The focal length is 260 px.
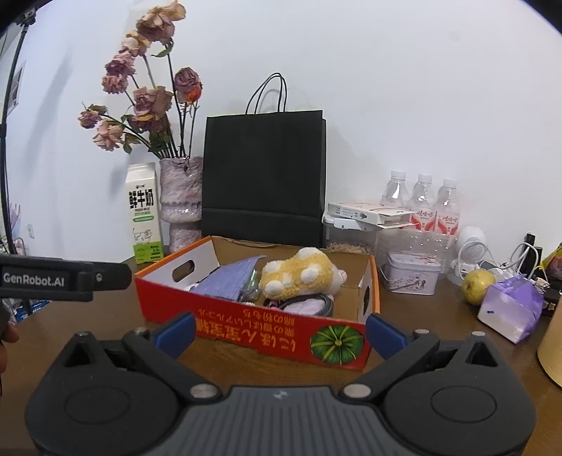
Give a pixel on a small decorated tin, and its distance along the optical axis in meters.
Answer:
(411, 277), 0.443 meters

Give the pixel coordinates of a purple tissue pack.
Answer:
(511, 309)

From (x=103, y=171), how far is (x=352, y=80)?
0.821 meters

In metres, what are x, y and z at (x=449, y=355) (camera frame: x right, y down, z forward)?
(0.059, 0.036, 0.073)

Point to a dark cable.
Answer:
[306, 303]

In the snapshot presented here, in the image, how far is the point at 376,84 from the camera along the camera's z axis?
0.466 meters

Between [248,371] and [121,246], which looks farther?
[121,246]

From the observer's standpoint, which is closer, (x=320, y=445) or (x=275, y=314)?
(x=320, y=445)

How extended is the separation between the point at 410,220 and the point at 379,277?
13.6 cm

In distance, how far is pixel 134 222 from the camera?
0.528m

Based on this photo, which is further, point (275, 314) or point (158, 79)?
point (158, 79)

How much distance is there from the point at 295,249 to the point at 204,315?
0.233 m

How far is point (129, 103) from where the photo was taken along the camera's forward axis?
0.619 m

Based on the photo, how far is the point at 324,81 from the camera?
1.619ft

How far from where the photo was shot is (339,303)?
42.7 centimetres

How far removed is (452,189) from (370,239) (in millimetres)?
234

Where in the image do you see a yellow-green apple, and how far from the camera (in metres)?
(478, 282), 0.374 metres

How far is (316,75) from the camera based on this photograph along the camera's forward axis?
0.493m

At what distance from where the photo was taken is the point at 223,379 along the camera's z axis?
0.260 meters

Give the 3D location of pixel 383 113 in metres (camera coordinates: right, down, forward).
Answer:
(0.226, -0.309, 0.485)

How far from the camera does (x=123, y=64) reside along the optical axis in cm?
33.0
